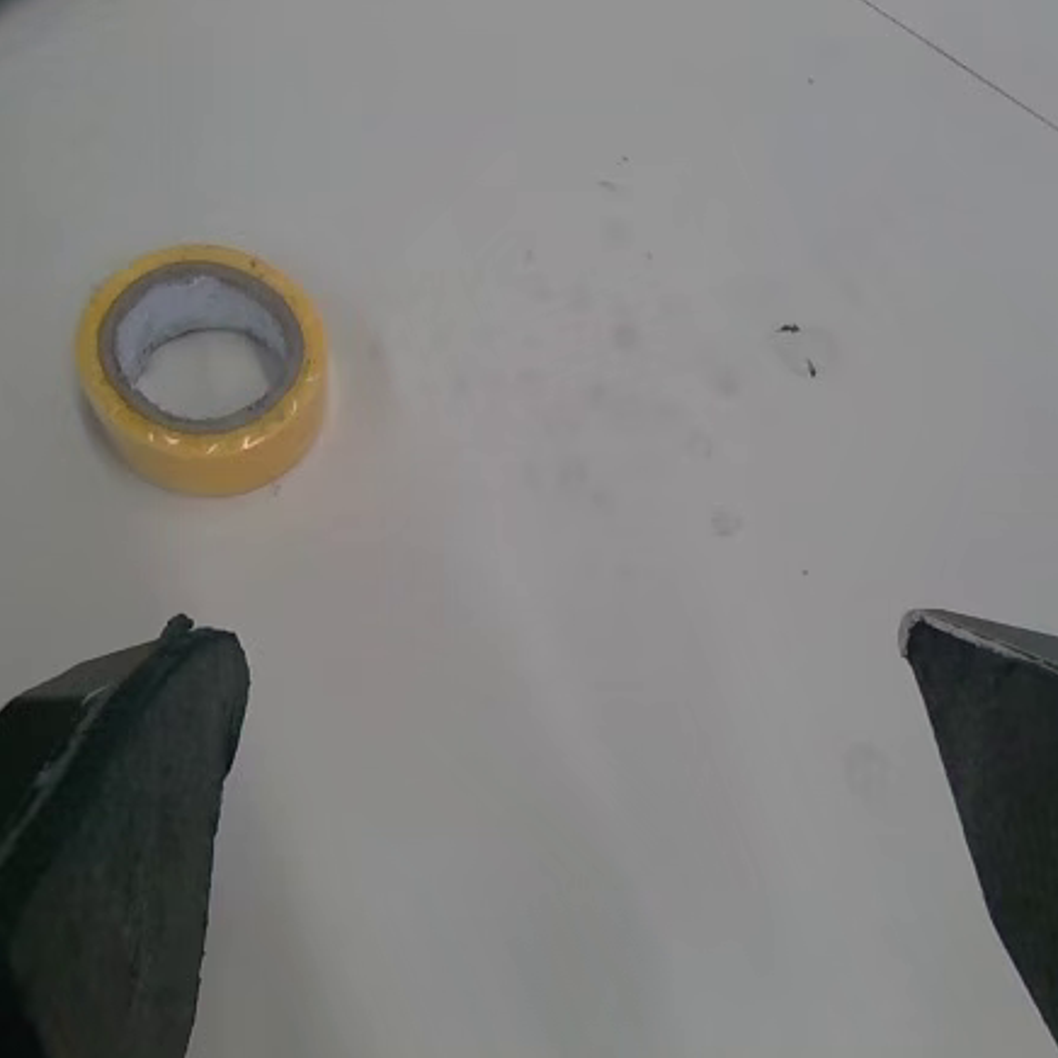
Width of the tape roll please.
4.4 centimeters
